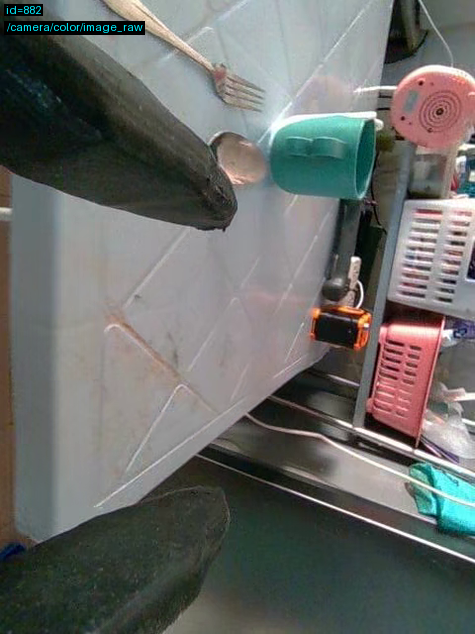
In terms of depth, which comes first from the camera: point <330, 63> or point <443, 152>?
Point <330, 63> is nearer the lens.
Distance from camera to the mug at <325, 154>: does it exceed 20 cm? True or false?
True.
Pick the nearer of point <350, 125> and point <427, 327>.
That would be point <350, 125>.
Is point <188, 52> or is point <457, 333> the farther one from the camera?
Point <457, 333> sits farther back.
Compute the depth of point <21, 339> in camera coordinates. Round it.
Close to 23 cm.
